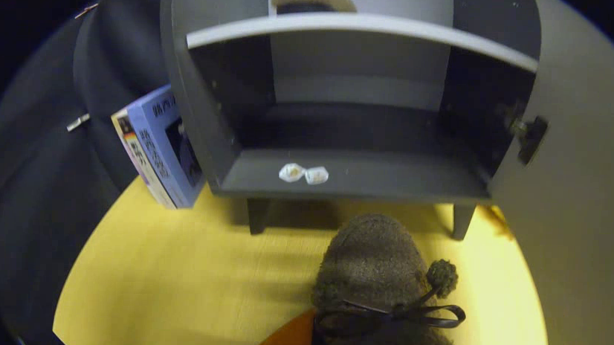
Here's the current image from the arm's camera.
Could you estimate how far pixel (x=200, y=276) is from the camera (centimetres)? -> approx. 29.7 cm
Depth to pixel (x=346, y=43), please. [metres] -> approx. 0.419 m
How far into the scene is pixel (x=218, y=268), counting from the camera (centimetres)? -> approx. 30.8 cm
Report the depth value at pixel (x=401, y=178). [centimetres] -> approx. 26.7 cm
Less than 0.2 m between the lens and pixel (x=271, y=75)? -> no
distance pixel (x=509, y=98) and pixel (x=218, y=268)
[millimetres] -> approx. 451 mm
